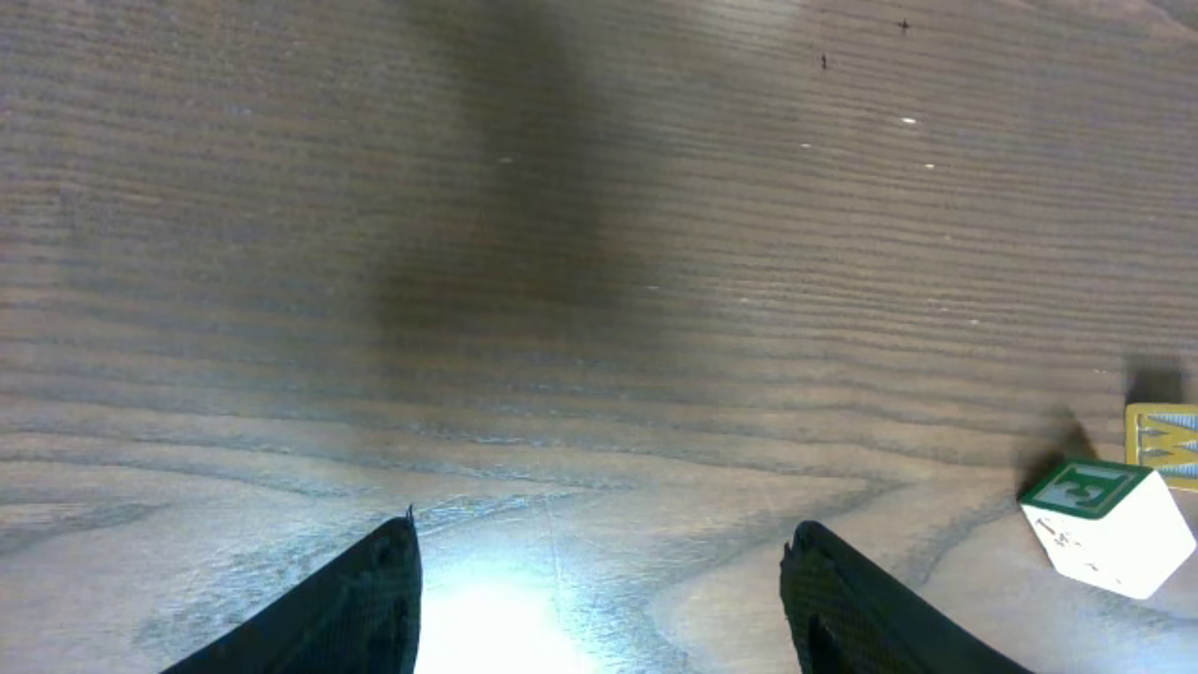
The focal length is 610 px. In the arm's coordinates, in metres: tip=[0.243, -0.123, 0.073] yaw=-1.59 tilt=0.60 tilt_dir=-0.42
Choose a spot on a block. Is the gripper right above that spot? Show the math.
Block: pixel (1099, 508)
Spot straight below the gripper: (523, 479)
Error right in the picture ~ 0.181 m
Error up in the picture ~ -0.010 m
Picture right, in the arm's axes = (cos(yaw), sin(yaw)) = (cos(-1.59), sin(-1.59)) = (-0.019, -1.000)
Picture up, in the arm's axes = (-sin(yaw), cos(yaw)) = (1.000, -0.019)
Move = error right * picture right + error up * picture up = 0.181 * (-0.019, -1.000) + (-0.010) * (1.000, -0.019) = (-0.013, -0.181) m
Goal = tip + move = (0.243, -0.123) + (-0.013, -0.181) = (0.230, -0.304) m
Distance to move = sqrt((-0.013)**2 + (-0.181)**2) = 0.181 m
Lined up (within 0.02 m)? 0.181 >= 0.02, so no
